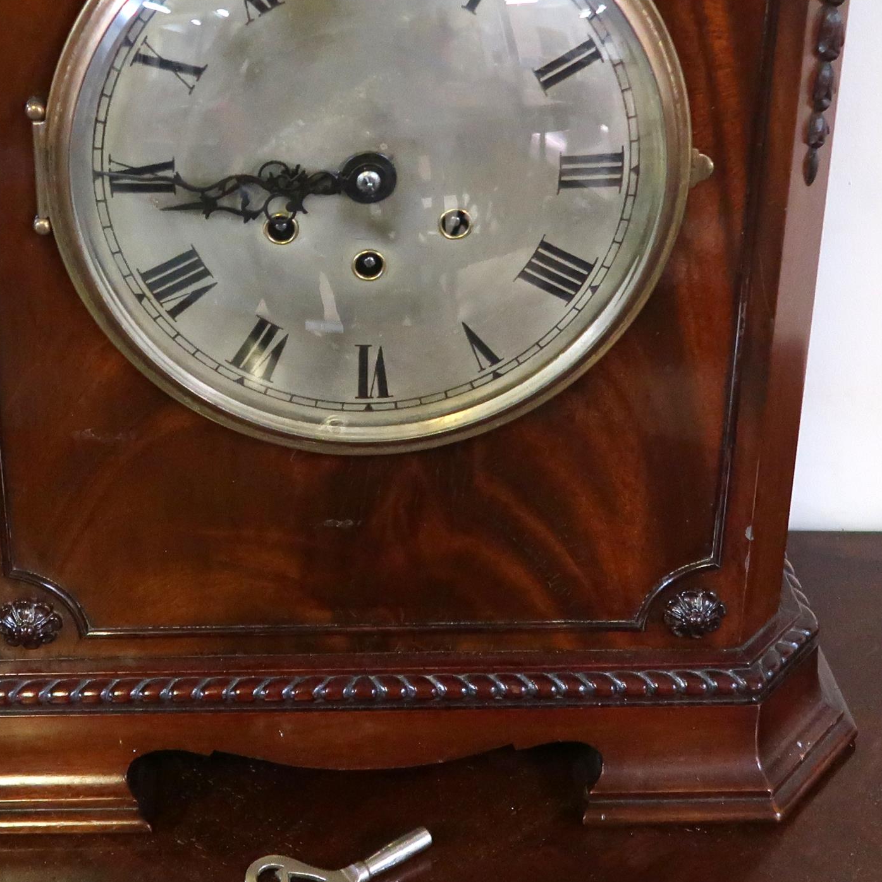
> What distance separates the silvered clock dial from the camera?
about 74.1 cm
